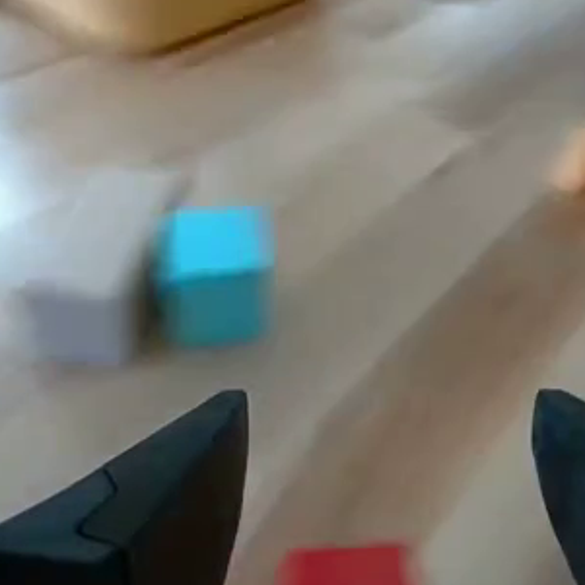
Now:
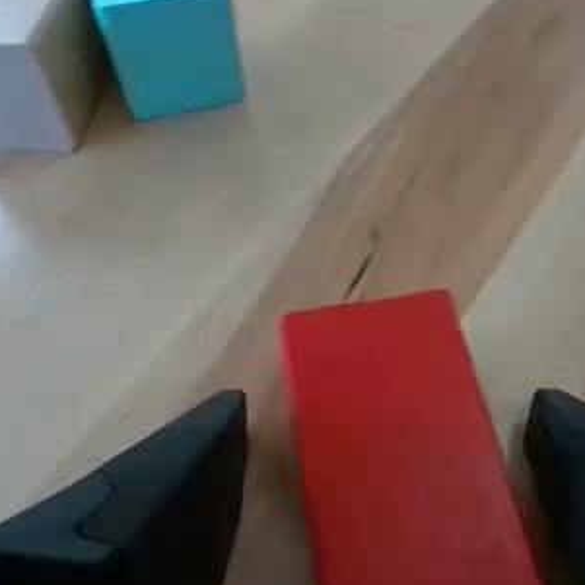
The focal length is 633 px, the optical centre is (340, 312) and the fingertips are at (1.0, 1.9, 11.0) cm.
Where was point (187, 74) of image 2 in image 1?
[222, 318]
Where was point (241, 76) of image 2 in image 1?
[263, 321]
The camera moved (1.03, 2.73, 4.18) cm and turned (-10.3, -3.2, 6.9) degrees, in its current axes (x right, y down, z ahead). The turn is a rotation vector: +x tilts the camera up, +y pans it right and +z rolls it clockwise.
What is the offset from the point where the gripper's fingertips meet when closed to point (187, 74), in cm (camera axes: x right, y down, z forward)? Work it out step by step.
Match in image 1: (222, 318)
Lens distortion: small
Corrected for the turn = (222, 318) rotated by (10.3, 3.2, -6.9) degrees = (252, 216)
Shift in y = 216 - 74 = 142 px
Pixels from centre = 216 - 312 = -96 px
Depth = (focal length × move down - pixels from centre × move ahead) / shift = (633 × 2.73 - (-96) × 4.18) / 142 = (1728.09 - (-401.28)) / 142 = 2129.37 / 142 = 15.0 cm
Right of the camera = (x - centre x) × depth / focal length = (187 - 340) × 15.0 / 633 = -3.6 cm
Down from the camera = (y - centre y) × depth / focal length = (74 - 312) × 15.0 / 633 = -5.6 cm
Offset = (right, down, depth) - fingertips = (-3.6, -5.6, 15.0) - (1.0, 1.9, 11.0) = (-4.6, -7.5, 4.0) cm
Between the fingers? no
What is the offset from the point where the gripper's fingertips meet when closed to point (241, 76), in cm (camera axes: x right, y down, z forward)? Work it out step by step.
Match in image 1: (263, 321)
Lens distortion: small
Corrected for the turn = (263, 321) rotated by (10.3, 3.2, -6.9) degrees = (293, 214)
Shift in y = 214 - 76 = 138 px
Pixels from centre = 214 - 312 = -98 px
Depth = (focal length × move down - pixels from centre × move ahead) / shift = (633 × 2.73 - (-98) × 4.18) / 138 = (1728.09 - (-409.64)) / 138 = 2137.73 / 138 = 15.5 cm
Right of the camera = (x - centre x) × depth / focal length = (241 - 340) × 15.5 / 633 = -2.4 cm
Down from the camera = (y - centre y) × depth / focal length = (76 - 312) × 15.5 / 633 = -5.8 cm
Offset = (right, down, depth) - fingertips = (-2.4, -5.8, 15.5) - (1.0, 1.9, 11.0) = (-3.4, -7.7, 4.5) cm
Between the fingers? no
